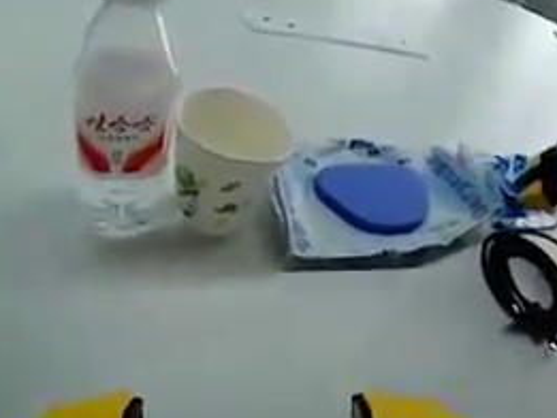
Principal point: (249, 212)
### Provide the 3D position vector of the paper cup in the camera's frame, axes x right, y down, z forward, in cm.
(-2.2, -5.0, 29.1)

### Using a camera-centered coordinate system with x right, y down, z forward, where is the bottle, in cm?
(-5.9, -6.1, 19.9)

